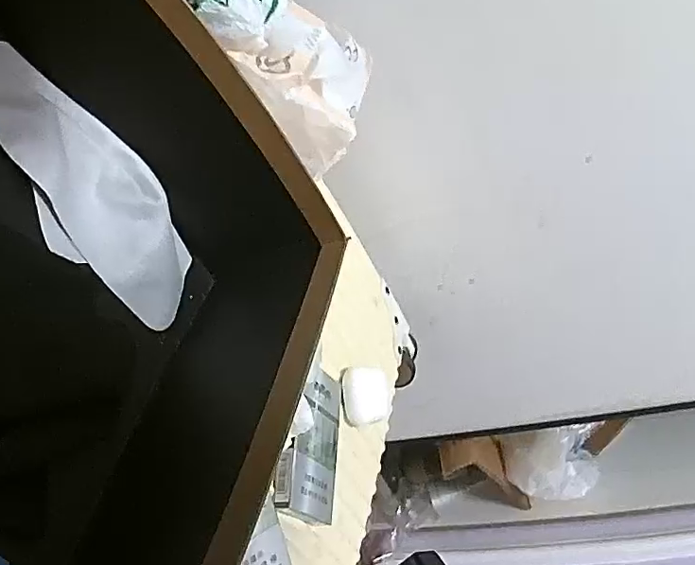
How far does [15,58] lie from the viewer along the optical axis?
0.222 metres

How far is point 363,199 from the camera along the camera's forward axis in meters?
0.572

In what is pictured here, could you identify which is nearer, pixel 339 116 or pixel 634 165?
pixel 339 116

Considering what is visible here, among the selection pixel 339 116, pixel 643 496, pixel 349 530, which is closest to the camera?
pixel 339 116

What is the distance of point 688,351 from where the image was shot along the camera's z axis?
22.92 inches

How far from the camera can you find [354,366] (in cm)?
43.7

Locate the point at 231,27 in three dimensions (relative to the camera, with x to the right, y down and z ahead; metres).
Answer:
(-0.052, -0.135, 0.282)

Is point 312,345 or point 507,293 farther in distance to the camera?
point 507,293

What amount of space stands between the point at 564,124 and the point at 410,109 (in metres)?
0.137

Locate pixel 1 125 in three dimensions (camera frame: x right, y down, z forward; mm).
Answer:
(-135, -72, 205)

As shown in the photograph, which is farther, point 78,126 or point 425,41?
point 425,41

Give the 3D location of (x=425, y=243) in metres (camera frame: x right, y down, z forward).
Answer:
(0.080, -0.040, 0.588)

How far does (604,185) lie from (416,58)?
0.662 feet

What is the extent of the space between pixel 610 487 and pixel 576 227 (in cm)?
46.3

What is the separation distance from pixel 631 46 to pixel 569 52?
57 mm

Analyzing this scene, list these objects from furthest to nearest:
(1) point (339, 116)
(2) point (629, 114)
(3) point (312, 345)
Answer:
1. (2) point (629, 114)
2. (1) point (339, 116)
3. (3) point (312, 345)

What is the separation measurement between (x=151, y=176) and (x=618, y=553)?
788 mm

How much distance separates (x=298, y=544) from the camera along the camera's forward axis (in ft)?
1.090

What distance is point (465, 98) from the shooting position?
1.612 ft

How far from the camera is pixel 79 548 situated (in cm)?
19.0

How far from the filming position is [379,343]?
0.520 meters

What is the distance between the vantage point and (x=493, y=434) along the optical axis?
28.60 inches

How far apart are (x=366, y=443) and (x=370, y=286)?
14.5 centimetres
